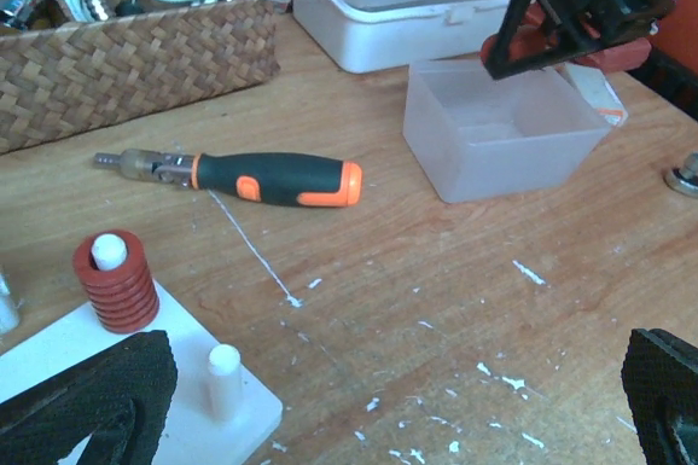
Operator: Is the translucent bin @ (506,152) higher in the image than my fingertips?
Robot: Yes.
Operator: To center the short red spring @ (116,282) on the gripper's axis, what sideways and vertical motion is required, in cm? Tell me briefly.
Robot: Go 13 cm to the left and 6 cm down.
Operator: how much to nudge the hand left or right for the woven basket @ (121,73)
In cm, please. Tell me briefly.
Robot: From here, 20 cm to the left.
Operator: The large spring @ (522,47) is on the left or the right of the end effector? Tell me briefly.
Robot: Should be right.
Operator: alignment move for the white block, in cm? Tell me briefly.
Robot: Shift it 10 cm to the left and 13 cm down.
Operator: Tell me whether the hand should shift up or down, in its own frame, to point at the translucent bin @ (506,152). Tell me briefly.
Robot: Move down.
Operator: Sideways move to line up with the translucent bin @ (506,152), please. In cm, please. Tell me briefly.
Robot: Roughly 8 cm to the right for the translucent bin.
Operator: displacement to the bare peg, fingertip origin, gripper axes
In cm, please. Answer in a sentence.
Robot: Shift 7 cm to the left, 8 cm down and 7 cm forward.
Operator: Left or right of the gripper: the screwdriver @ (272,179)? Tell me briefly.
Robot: For the screwdriver, it's left.
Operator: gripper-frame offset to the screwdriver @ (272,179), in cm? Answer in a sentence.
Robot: You'd move 9 cm to the left, 6 cm down and 22 cm forward.
